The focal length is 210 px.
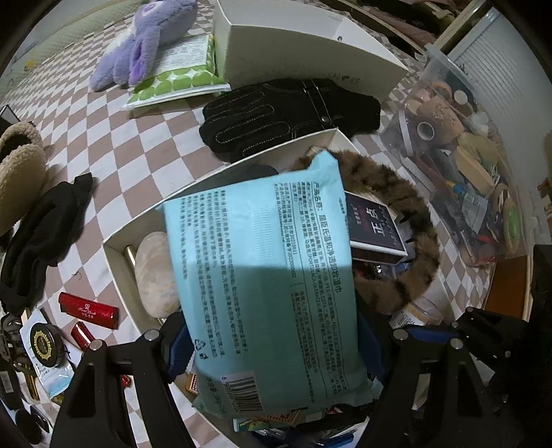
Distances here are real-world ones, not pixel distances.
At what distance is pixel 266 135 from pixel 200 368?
222mm

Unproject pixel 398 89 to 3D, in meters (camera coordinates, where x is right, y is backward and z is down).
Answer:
(0.338, -0.400, -0.402)

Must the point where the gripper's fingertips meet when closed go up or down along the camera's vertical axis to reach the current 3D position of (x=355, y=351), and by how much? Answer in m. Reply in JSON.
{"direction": "down", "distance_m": 0.019}

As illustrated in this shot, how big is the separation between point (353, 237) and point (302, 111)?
7.23 inches

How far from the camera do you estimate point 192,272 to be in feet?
0.271

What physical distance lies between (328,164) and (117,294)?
0.210m

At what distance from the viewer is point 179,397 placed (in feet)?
0.471

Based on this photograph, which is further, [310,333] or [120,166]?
[120,166]

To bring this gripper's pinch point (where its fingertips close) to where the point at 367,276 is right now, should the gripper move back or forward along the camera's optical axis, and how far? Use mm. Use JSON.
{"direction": "forward", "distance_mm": 25}

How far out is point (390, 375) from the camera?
5.3 centimetres

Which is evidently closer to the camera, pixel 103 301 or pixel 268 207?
pixel 268 207

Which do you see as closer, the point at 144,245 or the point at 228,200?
the point at 228,200

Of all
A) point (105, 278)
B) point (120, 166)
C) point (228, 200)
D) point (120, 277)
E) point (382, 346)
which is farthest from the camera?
point (120, 166)

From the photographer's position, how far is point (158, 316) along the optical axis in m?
0.136

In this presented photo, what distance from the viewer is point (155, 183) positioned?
0.654 ft

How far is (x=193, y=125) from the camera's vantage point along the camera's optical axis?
0.232 m

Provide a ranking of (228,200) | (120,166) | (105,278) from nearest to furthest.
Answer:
1. (228,200)
2. (105,278)
3. (120,166)

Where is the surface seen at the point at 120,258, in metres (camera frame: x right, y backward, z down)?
(-0.131, -0.146, 0.019)

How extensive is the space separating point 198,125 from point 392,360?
29.3cm

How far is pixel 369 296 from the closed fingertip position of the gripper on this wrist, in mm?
69

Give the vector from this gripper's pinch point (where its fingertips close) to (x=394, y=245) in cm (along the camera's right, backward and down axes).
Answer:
(9.8, -2.4, -2.8)

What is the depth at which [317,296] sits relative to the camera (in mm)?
89

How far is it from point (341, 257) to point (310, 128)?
0.207 meters

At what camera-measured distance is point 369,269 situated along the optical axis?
160mm

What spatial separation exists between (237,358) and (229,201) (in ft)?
0.222

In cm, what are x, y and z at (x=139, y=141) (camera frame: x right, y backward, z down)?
(-16.8, -20.8, -11.9)

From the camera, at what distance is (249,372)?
0.077m
